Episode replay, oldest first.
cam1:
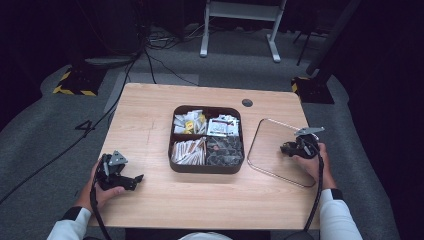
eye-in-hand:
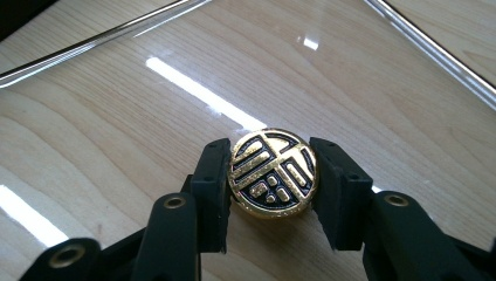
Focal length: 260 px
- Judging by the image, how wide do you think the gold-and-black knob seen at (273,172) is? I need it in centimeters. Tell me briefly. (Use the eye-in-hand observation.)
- 2.9 centimeters
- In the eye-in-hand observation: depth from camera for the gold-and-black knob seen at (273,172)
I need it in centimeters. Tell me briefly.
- Approximately 8.5 centimeters.
